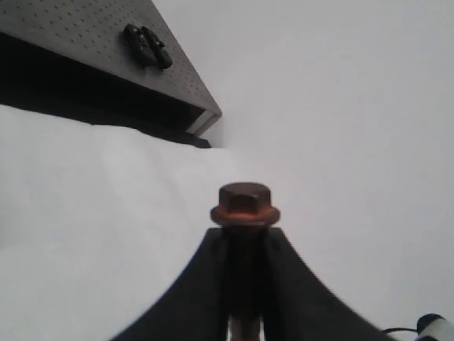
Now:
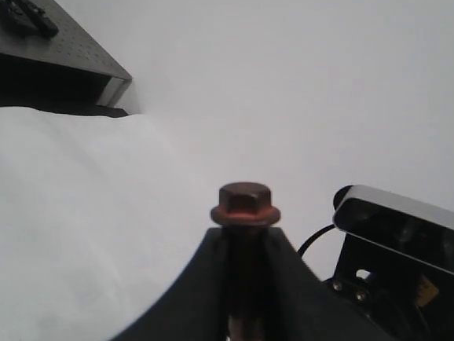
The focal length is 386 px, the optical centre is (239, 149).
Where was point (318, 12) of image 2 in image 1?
[416, 90]
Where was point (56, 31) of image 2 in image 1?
[170, 63]
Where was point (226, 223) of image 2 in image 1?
on the gripper
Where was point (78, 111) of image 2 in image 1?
[171, 136]
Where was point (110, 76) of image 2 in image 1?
[204, 109]
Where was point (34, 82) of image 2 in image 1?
[143, 106]
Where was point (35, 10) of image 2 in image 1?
[157, 43]
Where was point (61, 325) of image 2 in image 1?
hidden
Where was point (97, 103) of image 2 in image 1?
[187, 131]
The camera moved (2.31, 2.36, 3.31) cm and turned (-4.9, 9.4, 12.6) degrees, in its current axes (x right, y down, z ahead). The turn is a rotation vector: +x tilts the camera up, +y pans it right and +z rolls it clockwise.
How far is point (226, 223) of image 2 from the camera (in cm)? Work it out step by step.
Same point in image 1: it moves with the camera, so can't triangulate
Estimated depth ≈ 10.6 cm
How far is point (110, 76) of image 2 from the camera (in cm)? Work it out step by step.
Same point in image 1: (204, 109)
Lens distortion: small
With the camera's turn undone = (204, 109) rotated by (4.9, -9.4, -12.6) degrees = (126, 90)
Disparity in x = 126 − 110 = 16 px
Pixels from centre = 126 − 239 = -113 px
Depth = (focal length × move right − pixels from centre × move ahead) / disparity = (386 × 2.31 − (-113) × 3.31) / 16 = (891.66 − (-374.03)) / 16 = 1265.69 / 16 = 79.1 cm
